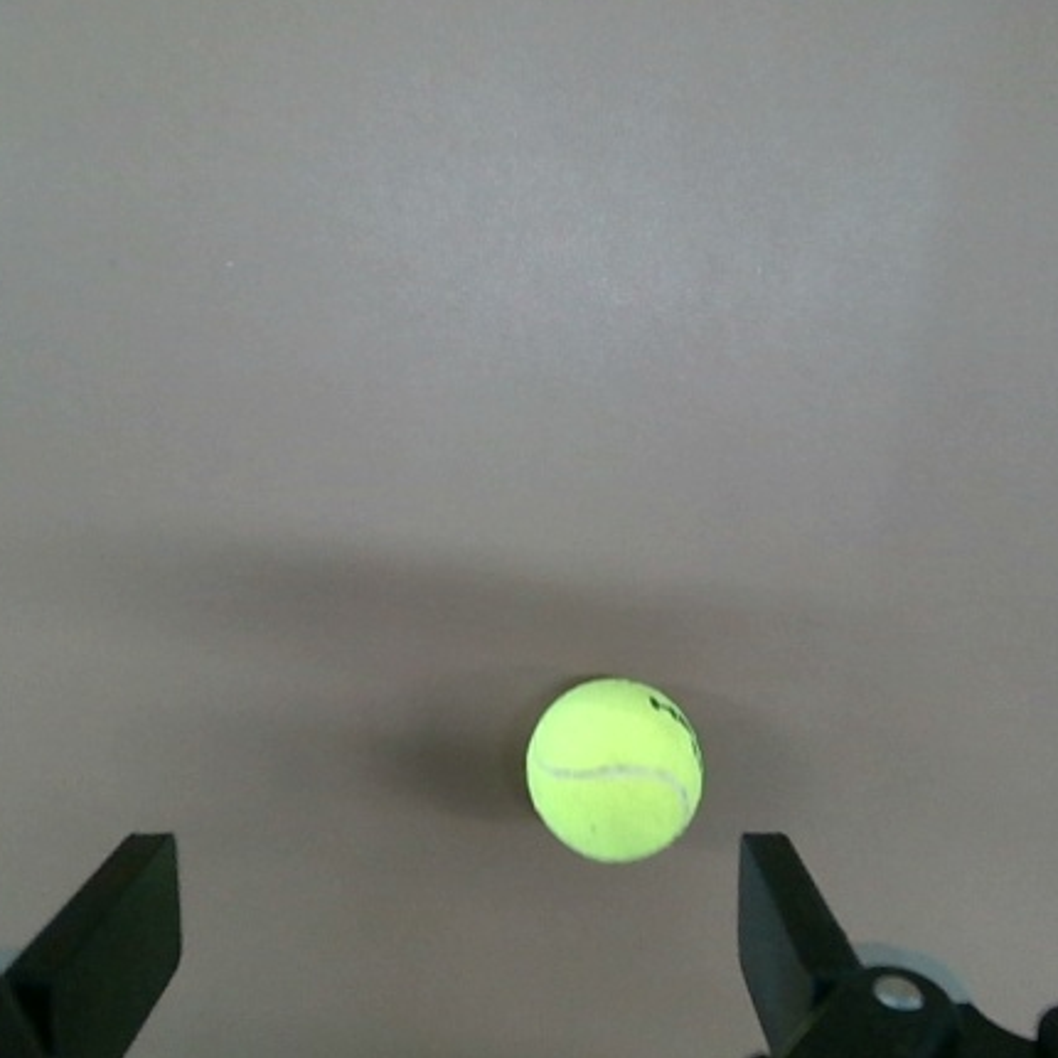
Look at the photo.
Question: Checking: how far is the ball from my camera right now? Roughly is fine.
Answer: 34 centimetres

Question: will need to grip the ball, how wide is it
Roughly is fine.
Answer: 7 centimetres

